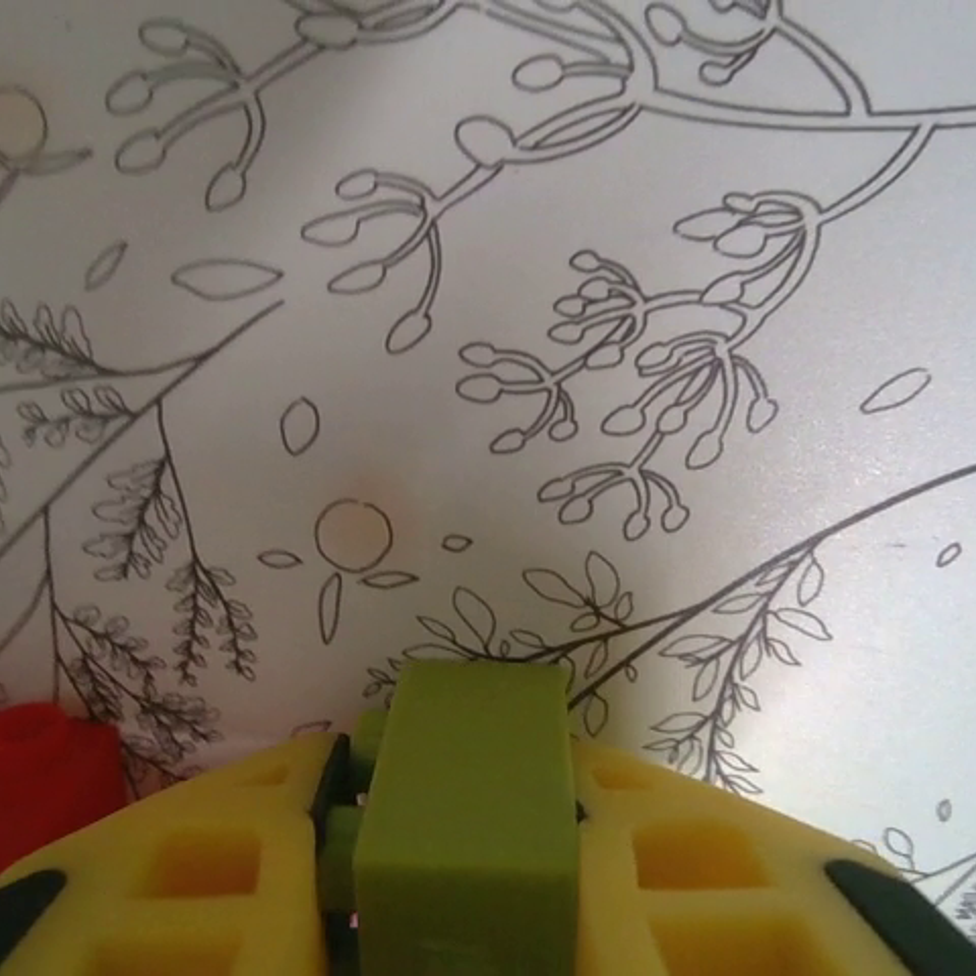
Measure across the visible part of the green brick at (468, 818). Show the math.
True size: about 1.9 cm
Opposite edges: (364, 818), (574, 818)
Apparent size = 574 - 364 = 210 px
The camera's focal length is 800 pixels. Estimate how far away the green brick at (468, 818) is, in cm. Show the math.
Depth = focal length * true size / apparent size = 800 * 1.9 / 210 = 7.2 cm
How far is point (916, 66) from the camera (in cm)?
7.0
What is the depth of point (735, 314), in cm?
7.8
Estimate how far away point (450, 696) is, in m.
0.088
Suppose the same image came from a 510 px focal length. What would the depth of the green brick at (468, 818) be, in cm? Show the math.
Depth = focal length * true size / apparent size = 510 * 1.9 / 210 = 4.6 cm
